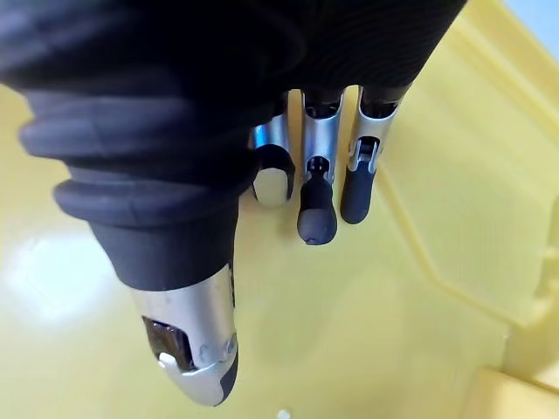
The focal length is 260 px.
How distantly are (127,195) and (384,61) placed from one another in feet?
0.210

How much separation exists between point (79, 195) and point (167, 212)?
16 mm

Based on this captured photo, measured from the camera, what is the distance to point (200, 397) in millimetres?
72

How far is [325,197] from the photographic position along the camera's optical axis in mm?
110

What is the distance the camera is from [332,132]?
0.117 metres

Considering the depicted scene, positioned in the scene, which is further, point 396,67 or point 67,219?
point 67,219

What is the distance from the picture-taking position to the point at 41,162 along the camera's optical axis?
9.0cm

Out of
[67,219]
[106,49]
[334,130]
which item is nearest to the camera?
[106,49]

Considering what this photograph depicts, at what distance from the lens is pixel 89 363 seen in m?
0.089

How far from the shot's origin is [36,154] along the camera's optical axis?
0.046 m

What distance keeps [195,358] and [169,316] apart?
1.5 cm

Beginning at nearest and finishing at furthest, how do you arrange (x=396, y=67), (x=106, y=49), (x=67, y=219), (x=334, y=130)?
(x=106, y=49) → (x=396, y=67) → (x=67, y=219) → (x=334, y=130)

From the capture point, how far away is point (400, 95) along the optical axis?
9.6 cm

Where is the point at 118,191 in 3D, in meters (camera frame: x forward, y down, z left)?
(0.047, -0.005, 0.027)

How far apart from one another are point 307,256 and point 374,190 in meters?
0.050

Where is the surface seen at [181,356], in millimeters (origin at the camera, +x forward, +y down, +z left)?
(63, 33, 22)

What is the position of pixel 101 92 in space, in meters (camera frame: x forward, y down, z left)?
(0.040, -0.019, 0.026)

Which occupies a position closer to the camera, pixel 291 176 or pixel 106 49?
pixel 106 49

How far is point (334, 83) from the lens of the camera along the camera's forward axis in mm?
69

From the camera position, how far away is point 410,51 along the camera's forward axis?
0.200 feet

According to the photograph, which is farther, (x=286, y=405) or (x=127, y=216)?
(x=286, y=405)

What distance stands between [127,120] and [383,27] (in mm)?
51

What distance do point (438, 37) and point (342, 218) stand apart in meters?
0.080
